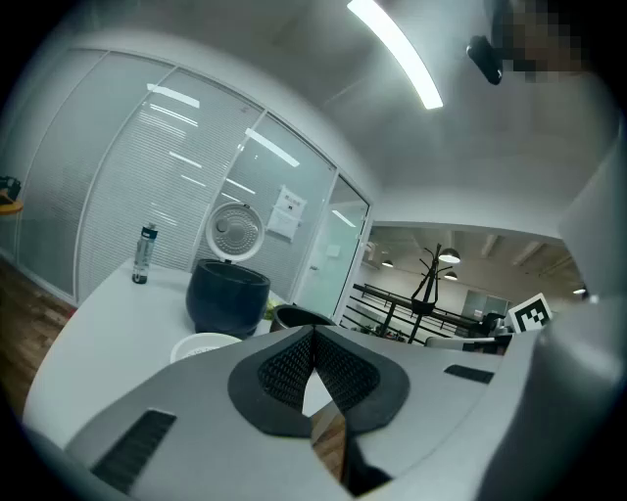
does the steamer tray at (201, 345) exceed 0.18 meters in distance from the camera

yep

Determine whether the point at (237, 137) or the point at (364, 211) is closer to the camera.

point at (237, 137)

For this image, is the point at (285, 263) less than 0.89 meters away from the camera?

nope

Find the distance between the point at (353, 241) and the camera. In metres, please.

2.34

In three-dimensional space, how far apart are the steamer tray at (201, 345) and the point at (364, 211) (metres)?

2.58

